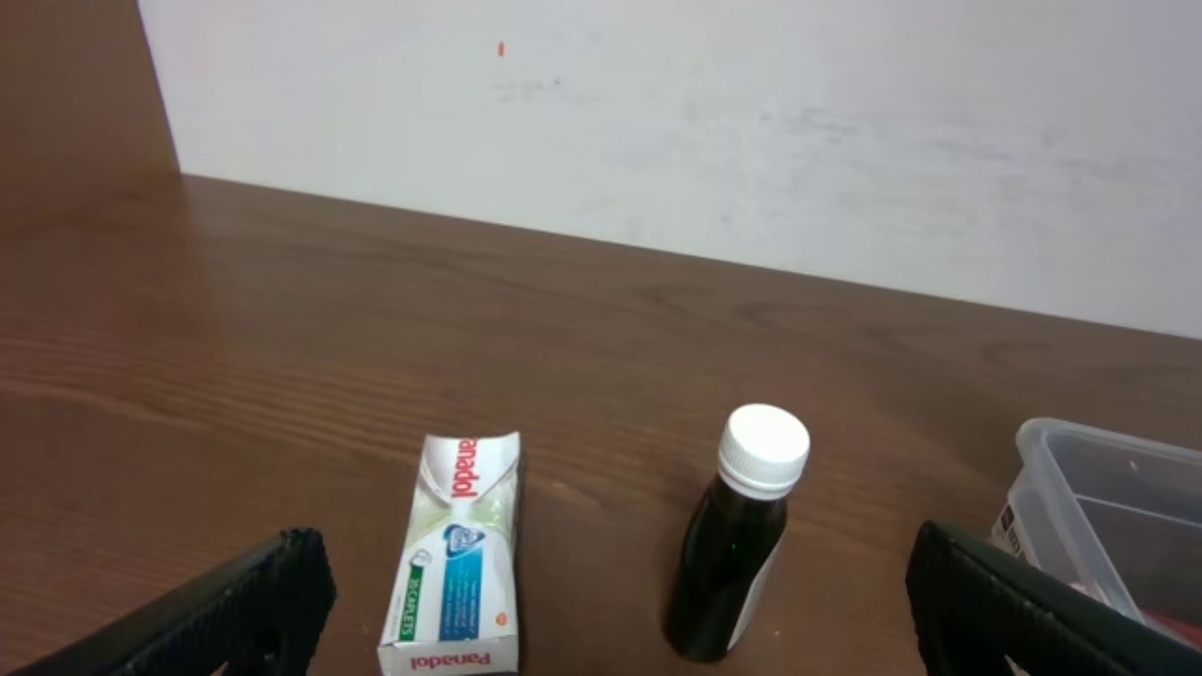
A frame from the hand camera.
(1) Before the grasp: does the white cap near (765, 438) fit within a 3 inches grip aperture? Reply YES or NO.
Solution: YES
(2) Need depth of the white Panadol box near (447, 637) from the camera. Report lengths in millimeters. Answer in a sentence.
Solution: The white Panadol box near (447, 637) has a depth from the camera of 224 millimeters.
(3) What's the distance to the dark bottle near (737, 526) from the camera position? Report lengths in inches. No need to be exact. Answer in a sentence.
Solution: Along the camera's viewing axis, the dark bottle near (737, 526) is 9 inches out.
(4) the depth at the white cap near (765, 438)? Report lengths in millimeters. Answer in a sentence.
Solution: From the viewpoint of this photo, the white cap near (765, 438) is 213 millimeters away.
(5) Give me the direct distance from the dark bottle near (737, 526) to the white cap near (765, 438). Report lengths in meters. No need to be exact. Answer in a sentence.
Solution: The white cap near (765, 438) lies at a distance from the dark bottle near (737, 526) of about 0.03 meters.
